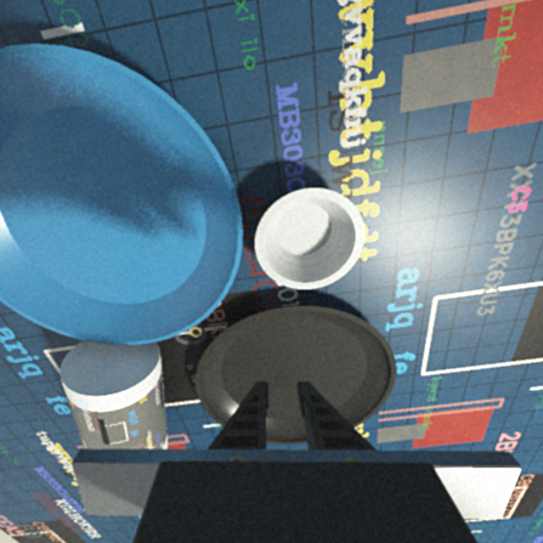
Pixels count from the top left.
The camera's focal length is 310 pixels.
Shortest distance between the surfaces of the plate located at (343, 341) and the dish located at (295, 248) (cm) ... 2.1
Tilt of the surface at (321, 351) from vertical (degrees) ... 90
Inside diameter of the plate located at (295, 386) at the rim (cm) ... 16.2
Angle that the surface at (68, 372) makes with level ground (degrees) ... 90
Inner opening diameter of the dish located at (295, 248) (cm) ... 5.6
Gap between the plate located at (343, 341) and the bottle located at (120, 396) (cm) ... 2.6
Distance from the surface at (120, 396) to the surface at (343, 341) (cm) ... 17.2
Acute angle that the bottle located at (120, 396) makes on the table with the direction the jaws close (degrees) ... 84
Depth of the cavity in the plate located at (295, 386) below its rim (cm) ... 1.4
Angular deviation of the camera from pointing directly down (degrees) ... 29
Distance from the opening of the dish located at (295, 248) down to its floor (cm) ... 2.1
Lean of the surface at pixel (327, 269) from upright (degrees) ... 25
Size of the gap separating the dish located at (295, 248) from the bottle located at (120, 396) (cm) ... 10.4
